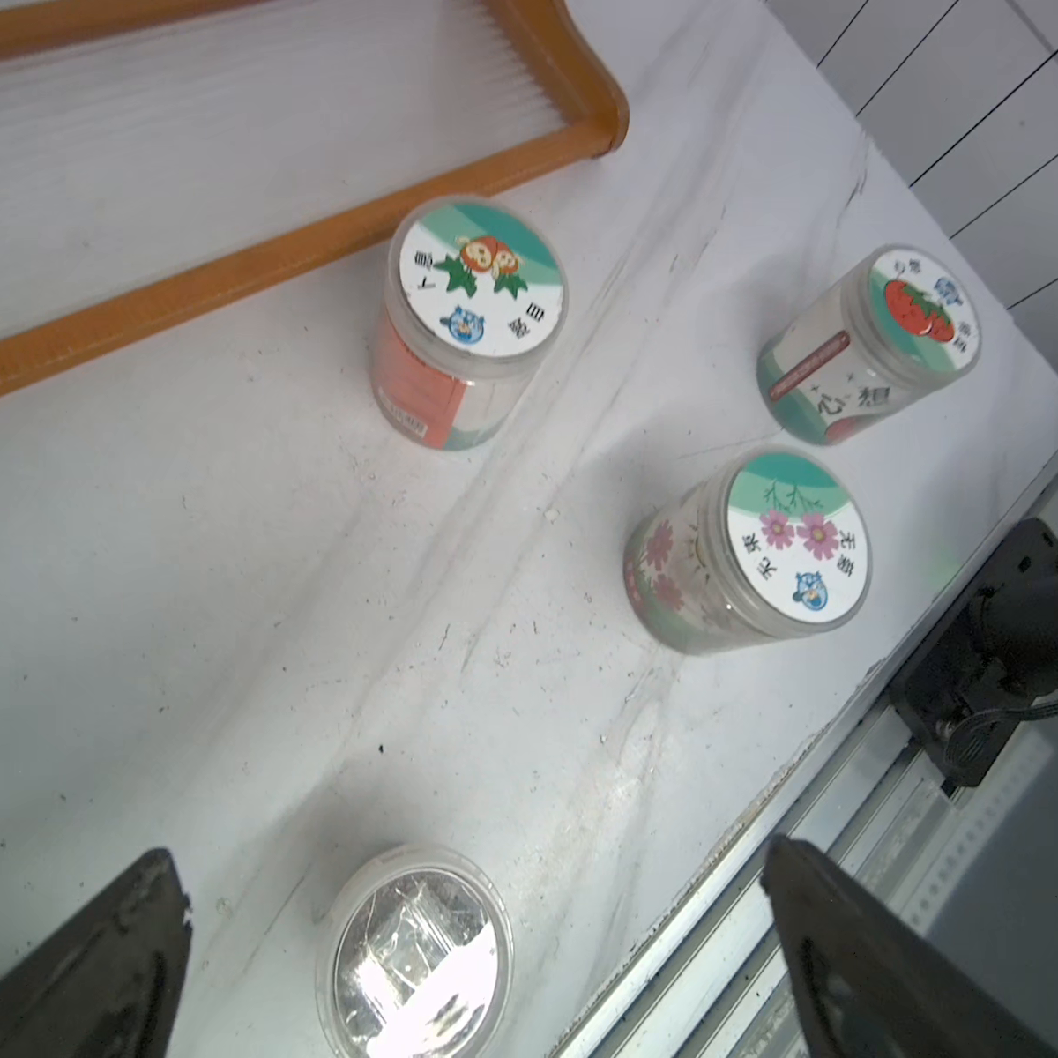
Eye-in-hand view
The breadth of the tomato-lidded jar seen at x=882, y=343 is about 7.5 centimetres.
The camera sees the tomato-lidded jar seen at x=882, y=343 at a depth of 31.9 centimetres.
